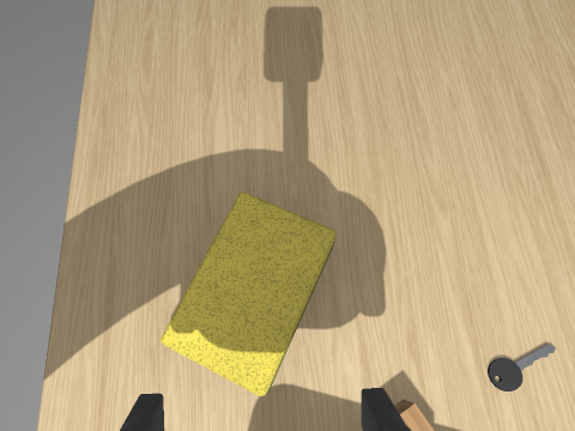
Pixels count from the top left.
the sponge at pixel (250, 292) distance from viewpoint: 10 in.
the key at pixel (514, 369) distance from viewpoint: 10 in.
point (120, 356) distance from viewpoint: 11 in.
point (367, 77) distance from viewpoint: 14 in.
